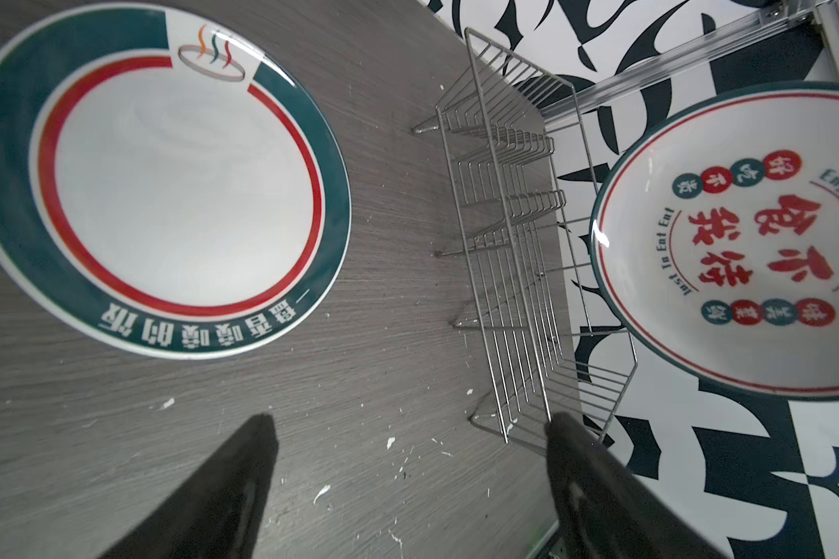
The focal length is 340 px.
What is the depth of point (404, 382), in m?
0.35
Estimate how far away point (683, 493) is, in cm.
60.8
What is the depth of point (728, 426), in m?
0.57
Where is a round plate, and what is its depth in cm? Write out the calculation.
Pixel: (158, 191)
Edge pixels: (63, 319), (248, 42)
Apparent size = sqrt((248 - 63)^2 + (319 - 42)^2) = 333 px
True size ≈ 19.4 cm
Distance from the camera = focal length * true size / apparent size = 340 * 19.4 / 333 = 19.8 cm
